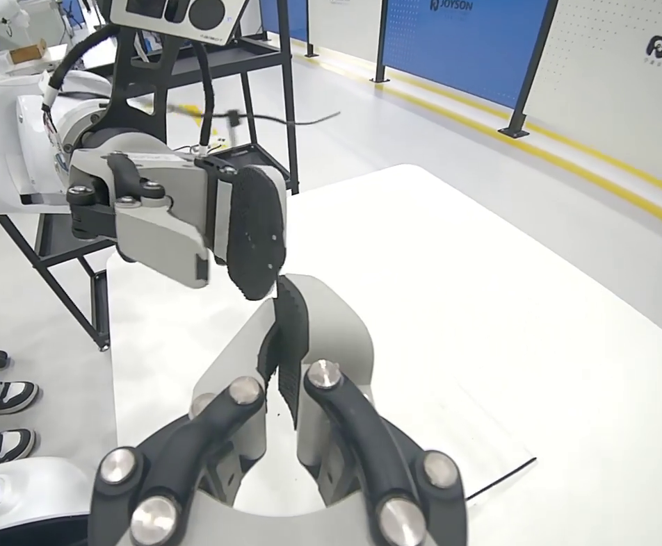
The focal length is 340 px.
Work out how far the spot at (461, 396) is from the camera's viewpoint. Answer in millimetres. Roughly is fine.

354 millimetres

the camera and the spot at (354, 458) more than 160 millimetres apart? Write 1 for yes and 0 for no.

0

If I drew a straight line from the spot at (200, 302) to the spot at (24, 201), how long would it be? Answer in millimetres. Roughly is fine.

210 millimetres

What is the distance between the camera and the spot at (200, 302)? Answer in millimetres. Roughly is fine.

413 millimetres

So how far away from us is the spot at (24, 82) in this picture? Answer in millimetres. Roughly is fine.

226 millimetres

